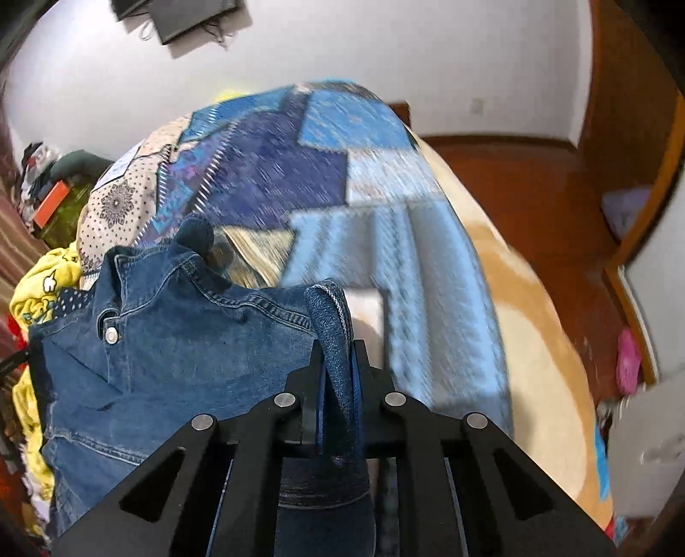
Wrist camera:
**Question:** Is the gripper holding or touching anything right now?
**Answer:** Yes, it appears to be pinching a fold of blue denim fabric between its fingers.

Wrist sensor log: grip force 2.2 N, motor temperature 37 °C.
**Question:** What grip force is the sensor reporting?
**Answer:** 2.2 N

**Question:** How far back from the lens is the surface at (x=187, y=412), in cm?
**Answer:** Roughly 14.7 centimetres

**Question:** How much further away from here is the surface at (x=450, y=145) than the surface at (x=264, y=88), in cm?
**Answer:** Roughly 26.8 centimetres

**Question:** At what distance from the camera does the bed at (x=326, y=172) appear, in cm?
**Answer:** Roughly 36.1 centimetres

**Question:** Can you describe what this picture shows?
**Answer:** A black gripper is at a blue denim garment on a bed with a patchwork cover, in a room with white walls and a reddish-brown floor.

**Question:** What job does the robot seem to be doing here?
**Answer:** It seems to be handling a piece of clothing on a bed, perhaps to fold or move it.

